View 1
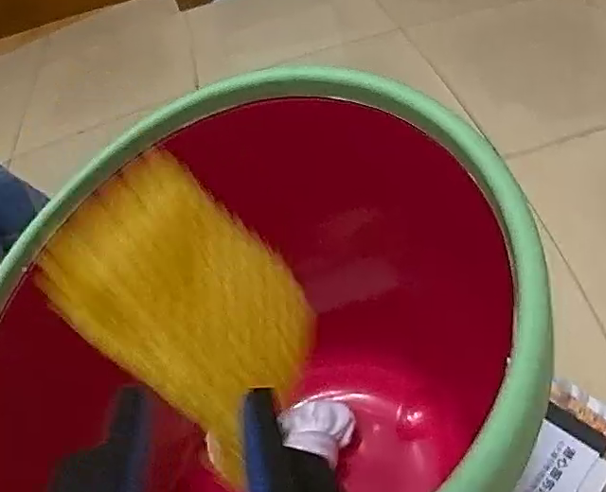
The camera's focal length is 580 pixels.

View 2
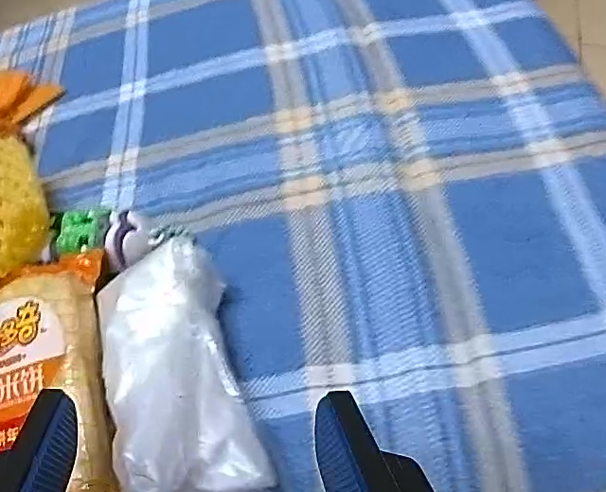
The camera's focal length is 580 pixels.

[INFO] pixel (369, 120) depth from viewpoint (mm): 205
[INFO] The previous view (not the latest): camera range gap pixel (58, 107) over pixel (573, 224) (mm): 586
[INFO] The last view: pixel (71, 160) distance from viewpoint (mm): 225
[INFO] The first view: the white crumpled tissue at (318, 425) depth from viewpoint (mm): 394
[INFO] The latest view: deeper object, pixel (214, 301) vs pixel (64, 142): pixel (64, 142)
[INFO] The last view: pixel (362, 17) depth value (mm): 248
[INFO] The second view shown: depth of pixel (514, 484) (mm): 125
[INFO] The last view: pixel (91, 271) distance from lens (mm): 163
